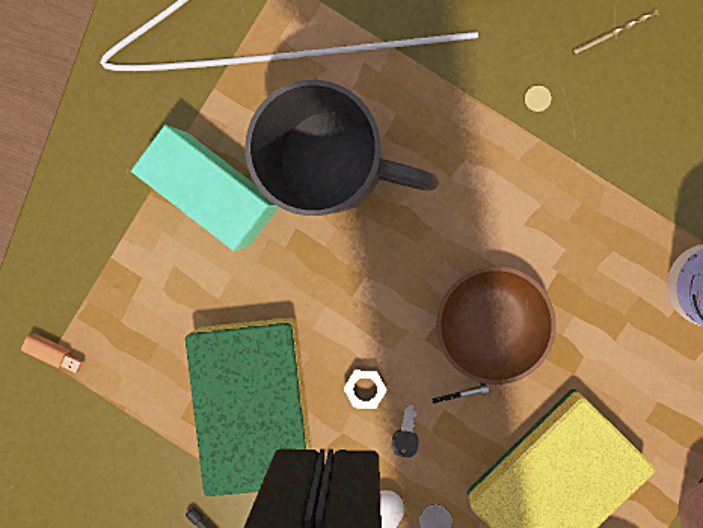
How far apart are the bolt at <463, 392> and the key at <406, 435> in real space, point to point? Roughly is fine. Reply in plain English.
I'd say 0.05 m.

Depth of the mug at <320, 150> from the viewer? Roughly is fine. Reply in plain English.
I'd say 0.46 m.

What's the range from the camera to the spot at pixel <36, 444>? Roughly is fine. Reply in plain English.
Close to 0.49 m.

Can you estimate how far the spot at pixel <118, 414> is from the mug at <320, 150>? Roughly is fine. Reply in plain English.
It's about 0.24 m.

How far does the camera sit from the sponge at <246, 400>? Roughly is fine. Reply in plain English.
That's 0.45 m.

